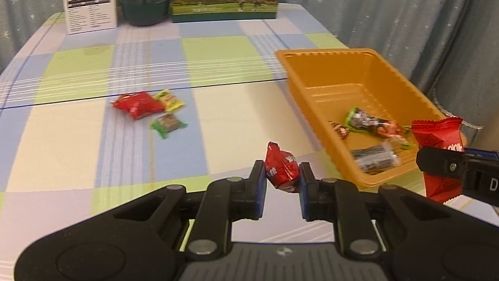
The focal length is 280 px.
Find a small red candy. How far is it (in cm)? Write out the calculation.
Position in the image: (281, 164)
Edges: (279, 189), (284, 151)
Size in the image = sqrt((284 - 279)^2 + (189 - 151)^2) = 38 px
Actual size: about 2.1 cm
Depth = focal length * actual size / size in the image = 280 * 2.1 / 38 = 15.5 cm
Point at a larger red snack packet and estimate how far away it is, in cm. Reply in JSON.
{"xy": [441, 134], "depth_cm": 17.8}
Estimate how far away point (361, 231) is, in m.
0.066
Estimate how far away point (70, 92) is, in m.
0.366
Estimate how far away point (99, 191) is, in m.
0.259
